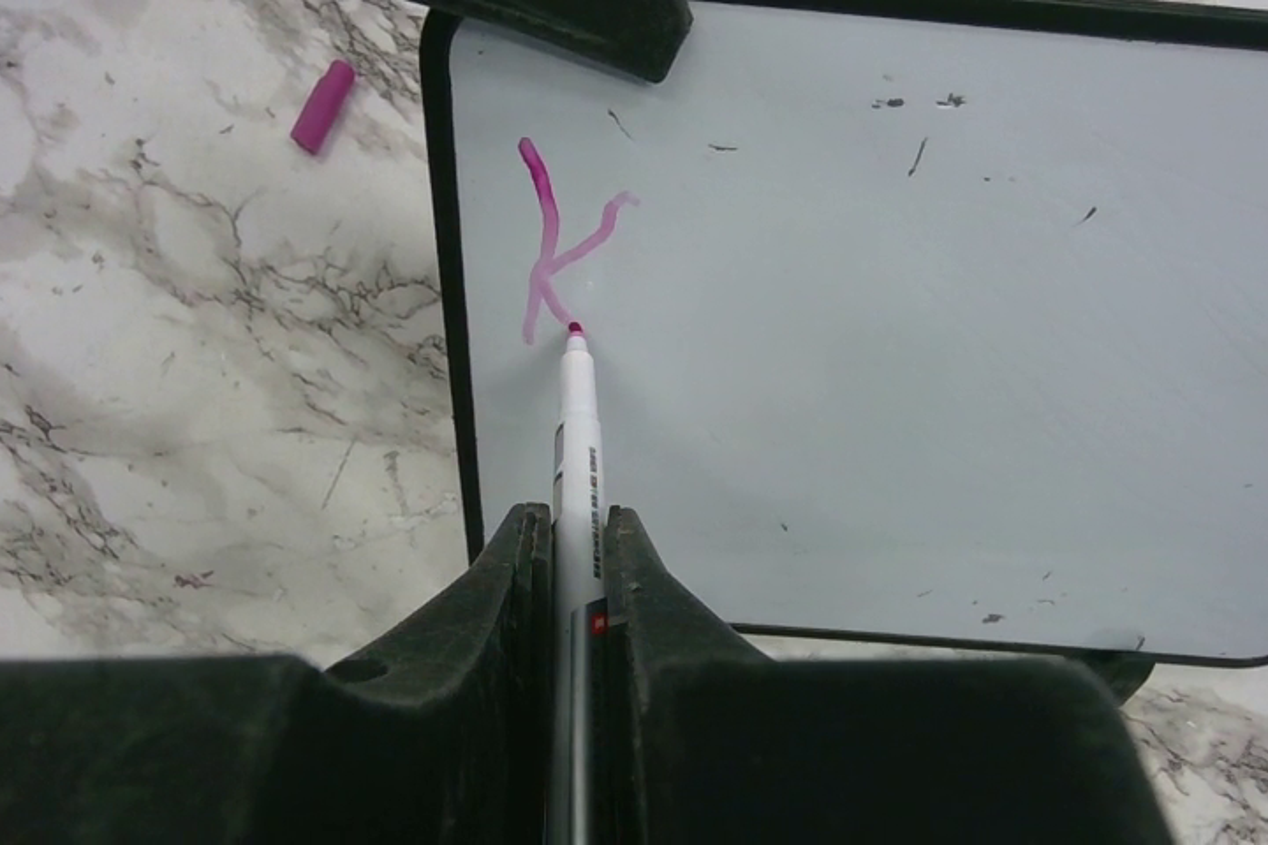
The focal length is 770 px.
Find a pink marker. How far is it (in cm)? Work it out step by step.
Location: (328, 95)
Edges: (301, 149), (344, 62)
Apparent size = sqrt((344 - 301)^2 + (149 - 62)^2) = 97 px
Actual size: about 4.3 cm
Depth = focal length * actual size / apparent size = 770 * 4.3 / 97 = 34.1 cm
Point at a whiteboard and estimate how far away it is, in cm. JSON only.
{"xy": [960, 300], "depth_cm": 18.3}
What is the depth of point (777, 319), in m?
0.189
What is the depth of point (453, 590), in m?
0.103
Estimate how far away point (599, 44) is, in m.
0.143
